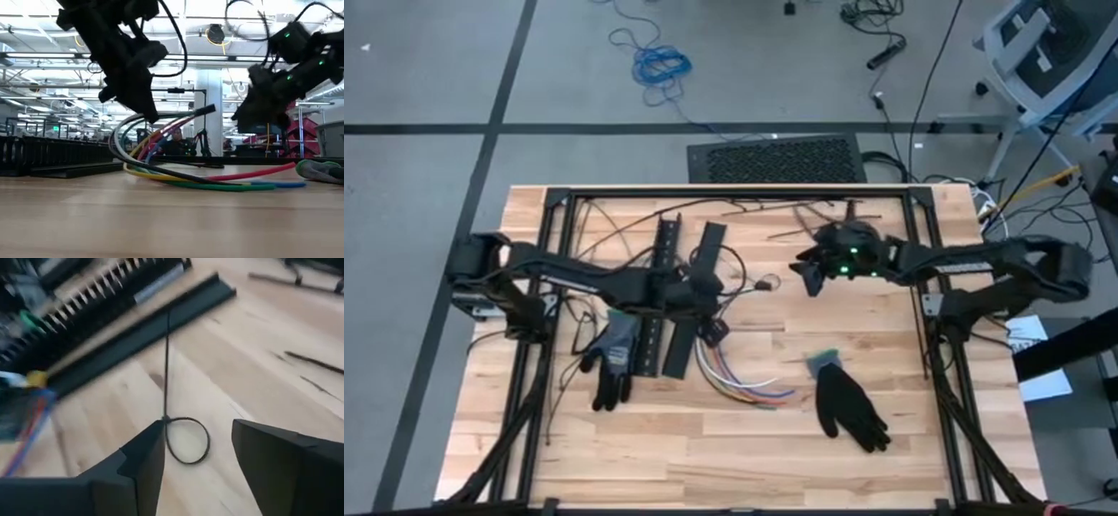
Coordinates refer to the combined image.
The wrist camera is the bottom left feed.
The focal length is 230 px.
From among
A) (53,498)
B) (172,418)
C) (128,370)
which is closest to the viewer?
(53,498)

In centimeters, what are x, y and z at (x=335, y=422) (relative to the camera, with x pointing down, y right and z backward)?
(2.6, 12.0, -16.7)

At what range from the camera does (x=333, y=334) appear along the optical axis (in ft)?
0.669

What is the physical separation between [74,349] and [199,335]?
201mm

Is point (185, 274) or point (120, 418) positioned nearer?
point (120, 418)

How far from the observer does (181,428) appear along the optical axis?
21.6 cm

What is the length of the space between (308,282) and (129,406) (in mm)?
235

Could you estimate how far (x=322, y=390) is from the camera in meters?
0.183

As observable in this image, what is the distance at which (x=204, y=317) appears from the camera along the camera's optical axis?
282 mm

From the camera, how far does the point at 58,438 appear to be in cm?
27.2

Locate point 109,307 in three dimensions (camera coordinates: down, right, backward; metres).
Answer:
(-0.117, -0.093, -0.346)

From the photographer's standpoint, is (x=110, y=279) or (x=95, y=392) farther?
(x=110, y=279)

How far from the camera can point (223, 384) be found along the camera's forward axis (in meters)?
0.222

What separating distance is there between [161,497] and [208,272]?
29.4 centimetres

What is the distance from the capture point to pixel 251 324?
24.7 centimetres

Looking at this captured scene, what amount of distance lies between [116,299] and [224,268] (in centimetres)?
16.1

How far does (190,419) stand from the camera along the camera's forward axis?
0.216 m
